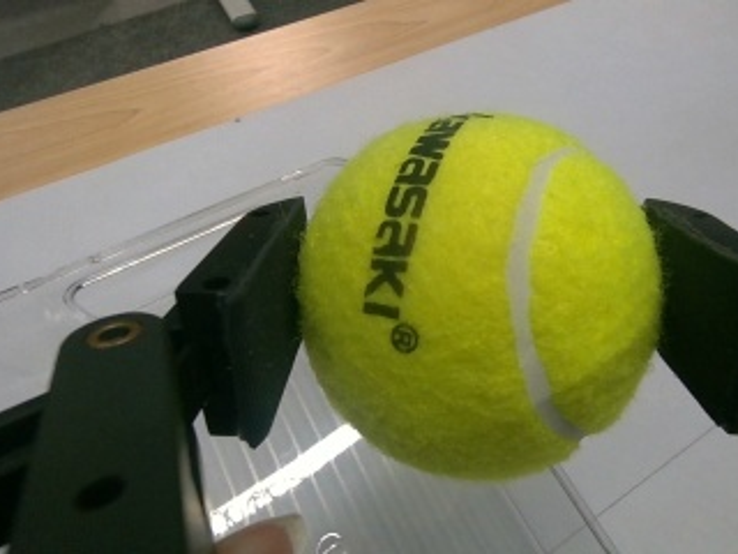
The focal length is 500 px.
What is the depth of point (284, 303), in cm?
9.3
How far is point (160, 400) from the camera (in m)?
0.06
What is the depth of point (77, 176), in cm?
29.2
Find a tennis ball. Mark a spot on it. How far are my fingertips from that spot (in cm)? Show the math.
Where the fingertips would meet: at (462, 255), depth ≈ 10.8 cm
Tennis ball: at (478, 287), depth ≈ 7.6 cm
Forward = object depth - fingertip depth = 7.6 - 10.8 = -3.2 cm
Right of the fingertips ≈ 0.1 cm
Down from the fingertips ≈ 0.6 cm
Straight-line distance = sqrt(forward^2 + right^2 + down^2) = sqrt((-3.2)^2 + 0.1^2 + 0.6^2) = 3.3 cm
